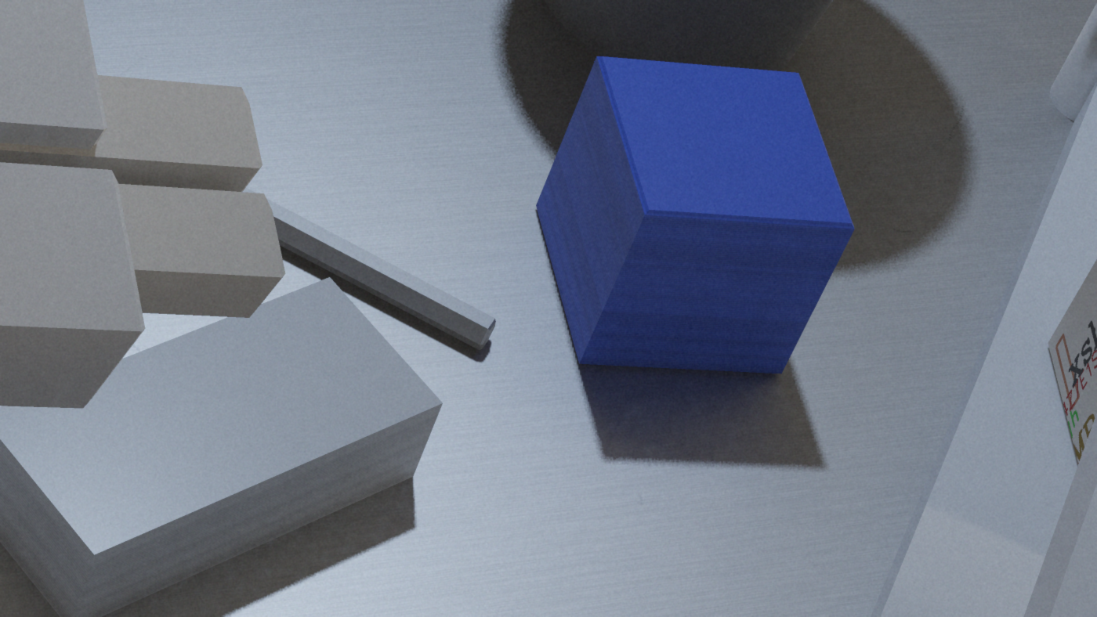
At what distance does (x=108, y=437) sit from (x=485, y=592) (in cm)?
7.5

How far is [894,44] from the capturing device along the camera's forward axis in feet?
2.408

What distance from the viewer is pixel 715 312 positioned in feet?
2.069

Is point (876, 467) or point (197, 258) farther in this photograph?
point (876, 467)

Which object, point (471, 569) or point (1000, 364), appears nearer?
point (471, 569)

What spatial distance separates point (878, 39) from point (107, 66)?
17.9cm

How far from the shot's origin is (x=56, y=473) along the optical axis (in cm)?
55.1

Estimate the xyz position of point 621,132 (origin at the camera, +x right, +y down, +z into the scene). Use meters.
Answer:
(0.014, -0.033, 0.620)

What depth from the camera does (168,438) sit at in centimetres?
56.4

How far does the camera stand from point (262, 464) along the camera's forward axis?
0.566 m

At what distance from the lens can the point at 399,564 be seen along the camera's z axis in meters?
0.587

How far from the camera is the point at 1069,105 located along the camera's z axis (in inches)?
28.82

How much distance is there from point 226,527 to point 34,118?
0.185m

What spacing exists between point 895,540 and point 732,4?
0.122 m

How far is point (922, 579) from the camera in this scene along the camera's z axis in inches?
23.53

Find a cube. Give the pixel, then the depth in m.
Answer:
(691, 216), 0.610 m

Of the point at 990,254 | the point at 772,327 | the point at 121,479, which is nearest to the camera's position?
the point at 121,479

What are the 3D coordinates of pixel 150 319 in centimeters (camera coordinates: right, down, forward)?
(-7.3, 0.2, 61.0)
